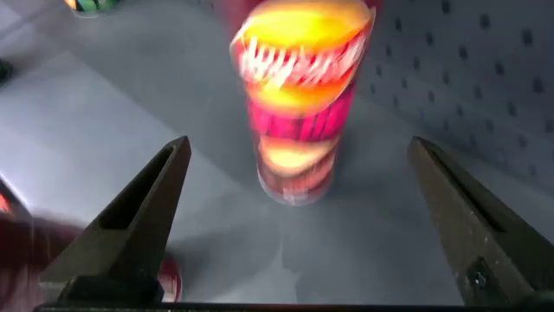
[request] Distance from camera: which is greater, pixel x=136, y=48 or the maroon can at x=299, y=104?
[reply] pixel x=136, y=48
[request] Relative to pixel x=310, y=83, how far back does pixel x=415, y=111 sit (inches)? Leave out the unit.
[reply] 5.9
[request] Is pixel x=408, y=93 farther from the camera than pixel x=466, y=39, or is it the other way around?
[reply] pixel x=408, y=93
[request] distance camera pixel x=479, y=46
I need it in inches. Leave out the unit.
[reply] 7.6
[request] Pixel x=294, y=154 is how far from the camera (inches)? Leave out the unit.
[reply] 6.7
